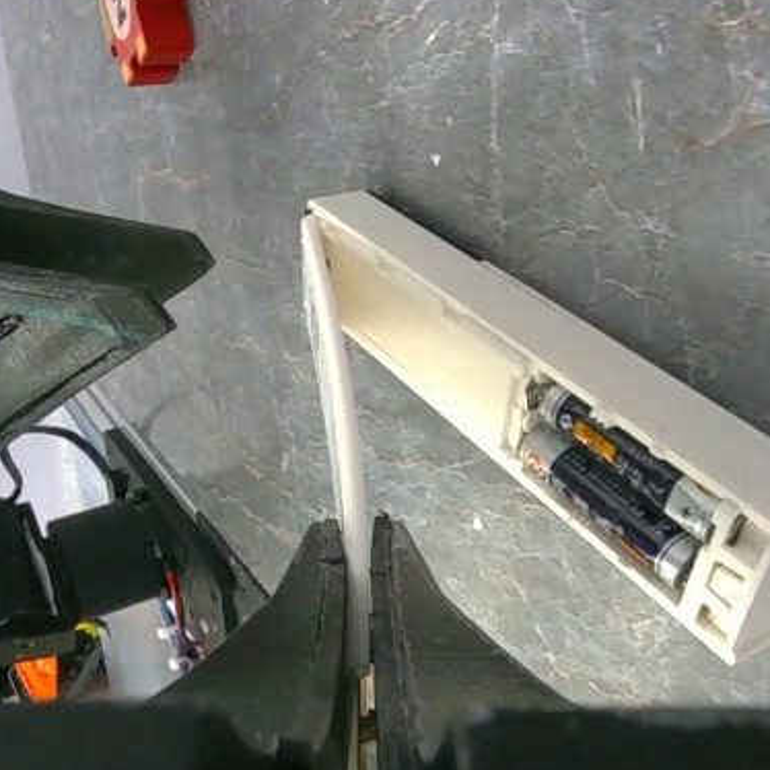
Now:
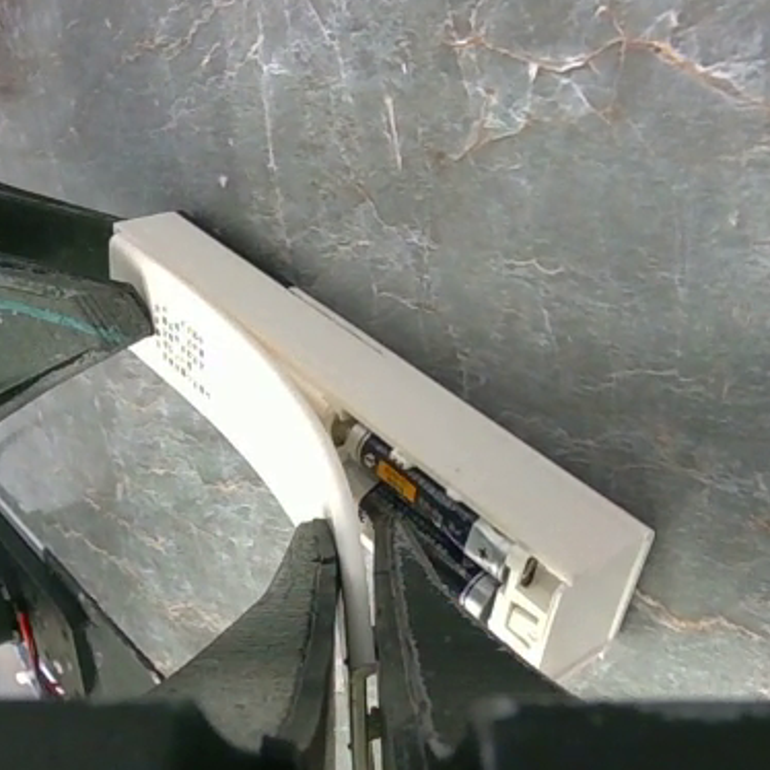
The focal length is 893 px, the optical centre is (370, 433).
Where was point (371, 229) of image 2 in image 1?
[600, 214]
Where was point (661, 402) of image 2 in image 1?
out of view
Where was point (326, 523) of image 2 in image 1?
moved
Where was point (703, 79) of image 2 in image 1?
out of view
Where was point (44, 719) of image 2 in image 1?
on the gripper
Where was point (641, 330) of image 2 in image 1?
out of view
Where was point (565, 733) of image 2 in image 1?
on the gripper
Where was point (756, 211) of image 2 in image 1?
out of view
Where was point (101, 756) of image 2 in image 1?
on the gripper
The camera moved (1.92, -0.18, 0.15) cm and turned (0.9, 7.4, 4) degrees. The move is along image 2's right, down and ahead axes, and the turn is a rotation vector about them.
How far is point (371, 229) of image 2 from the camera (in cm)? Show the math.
Match in image 1: (600, 214)
Lens distortion: small
With the camera's turn undone = (600, 214) rotated by (-0.9, -7.4, -4) degrees = (465, 223)
Shift in x = 465 − 371 = 94 px
Pixels from centre = 465 − 370 = 95 px
Depth = (focal length × move right − pixels from centre × move ahead) / shift = (893 × 1.92 − 95 × 0.15) / 94 = (1714.56 − 14.25) / 94 = 1700.31 / 94 = 18.1 cm
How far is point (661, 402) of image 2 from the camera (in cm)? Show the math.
Match in image 1: out of view, so can't triangulate
Estimated depth ≈ 13.9 cm
